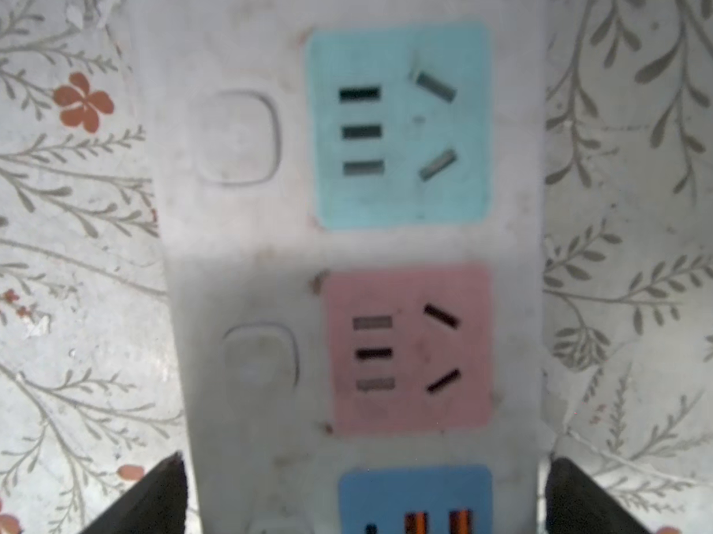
The distance between the lens and pixel [71, 500] is 5 in.
Pixel [623, 179] sits 4 in from the camera.
Between pixel [318, 416] and pixel [684, 525], the one closer to the camera is pixel [318, 416].
